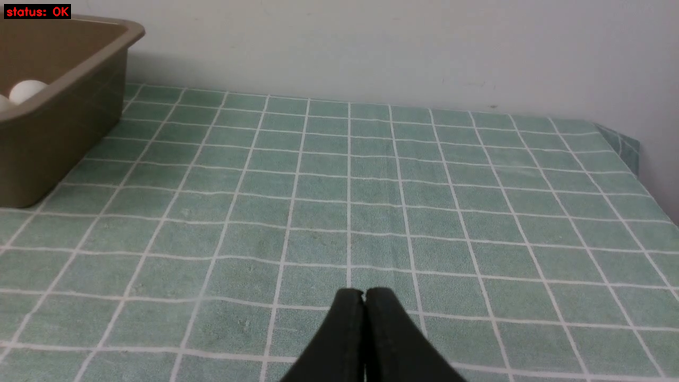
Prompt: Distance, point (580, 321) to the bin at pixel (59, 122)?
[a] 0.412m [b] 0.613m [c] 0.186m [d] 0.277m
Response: a

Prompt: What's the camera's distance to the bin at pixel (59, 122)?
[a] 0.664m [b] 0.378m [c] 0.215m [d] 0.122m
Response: b

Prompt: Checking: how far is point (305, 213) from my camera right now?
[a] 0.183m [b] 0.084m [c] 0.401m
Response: c

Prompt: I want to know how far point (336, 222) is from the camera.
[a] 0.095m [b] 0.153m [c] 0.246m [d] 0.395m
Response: d

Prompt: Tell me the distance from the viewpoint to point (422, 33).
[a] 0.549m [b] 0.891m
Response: a

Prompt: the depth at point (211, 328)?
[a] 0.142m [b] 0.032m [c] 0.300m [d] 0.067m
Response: c

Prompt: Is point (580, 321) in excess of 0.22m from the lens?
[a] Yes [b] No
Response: a

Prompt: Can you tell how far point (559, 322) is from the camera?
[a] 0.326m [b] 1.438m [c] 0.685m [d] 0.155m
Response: a

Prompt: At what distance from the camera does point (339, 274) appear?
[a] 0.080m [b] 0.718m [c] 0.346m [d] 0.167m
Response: c

